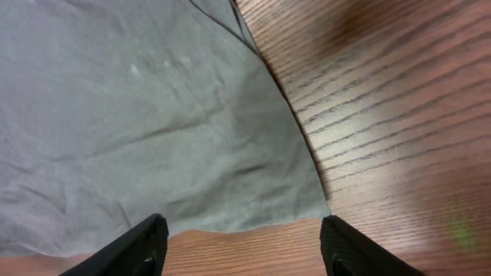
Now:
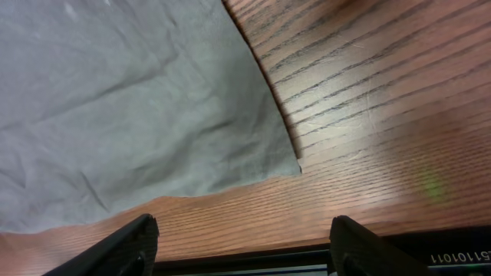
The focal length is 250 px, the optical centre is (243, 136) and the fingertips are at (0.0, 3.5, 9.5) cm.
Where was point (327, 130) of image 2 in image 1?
[356, 177]
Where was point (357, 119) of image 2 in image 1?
[384, 169]
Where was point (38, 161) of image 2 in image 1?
[80, 190]
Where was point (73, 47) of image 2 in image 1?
[130, 98]
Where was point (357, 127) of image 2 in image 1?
[385, 176]
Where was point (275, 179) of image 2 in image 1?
[302, 219]
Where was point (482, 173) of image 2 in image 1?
out of view
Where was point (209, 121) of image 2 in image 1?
[244, 164]
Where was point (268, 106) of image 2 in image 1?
[301, 154]
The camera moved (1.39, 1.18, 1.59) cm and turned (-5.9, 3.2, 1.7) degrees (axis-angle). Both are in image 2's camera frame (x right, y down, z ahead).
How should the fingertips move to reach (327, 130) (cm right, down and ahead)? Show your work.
Same point in image 1: (356, 177)
Lens distortion: small
Corrected for the turn = (356, 177) rotated by (5.9, -3.2, -1.7) degrees = (339, 147)
Parallax in y = 147 − 130 = 17 px
Pixels from centre = 147 − 136 = 11 px
Depth = (focal length × move down − pixels from centre × move ahead) ÷ parallax = (250 × 1.18 − 11 × 1.59) ÷ 17 = (295 − 17.49) ÷ 17 = 277.51 ÷ 17 = 16.3 cm
Right of the camera = (x − centre x) × depth ÷ focal length = (327 − 243) × 16.3 ÷ 250 = 5.5 cm
Down from the camera = (y − centre y) × depth ÷ focal length = (130 − 136) × 16.3 ÷ 250 = -0.4 cm
From the fingertips = (right, down, depth) − fingertips = (5.5, -0.4, 16.3) − (0.0, 3.5, 9.5) = (5.5, -3.9, 6.8) cm
Between the fingers? no
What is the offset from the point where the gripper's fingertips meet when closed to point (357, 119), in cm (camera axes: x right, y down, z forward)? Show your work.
Same point in image 1: (384, 169)
Lens distortion: small
Corrected for the turn = (384, 169) rotated by (5.9, -3.2, -1.7) degrees = (366, 139)
Parallax in y = 139 − 119 = 20 px
Pixels from centre = 139 − 136 = 3 px
Depth = (focal length × move down − pixels from centre × move ahead) ÷ parallax = (250 × 1.18 − 3 × 1.59) ÷ 20 = (295 − 4.77) ÷ 20 = 290.23 ÷ 20 = 14.5 cm
Right of the camera = (x − centre x) × depth ÷ focal length = (357 − 243) × 14.5 ÷ 250 = 6.6 cm
Down from the camera = (y − centre y) × depth ÷ focal length = (119 − 136) × 14.5 ÷ 250 = -1.0 cm
From the fingertips = (right, down, depth) − fingertips = (6.6, -1.0, 14.5) − (0.0, 3.5, 9.5) = (6.6, -4.5, 5.0) cm
Between the fingers? no
